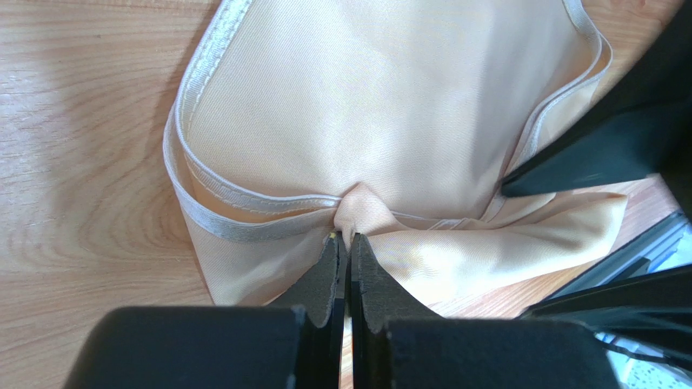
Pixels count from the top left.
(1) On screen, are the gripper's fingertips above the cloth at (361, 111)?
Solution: no
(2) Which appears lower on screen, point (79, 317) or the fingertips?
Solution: point (79, 317)
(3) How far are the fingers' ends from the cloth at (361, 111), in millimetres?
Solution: about 56 mm
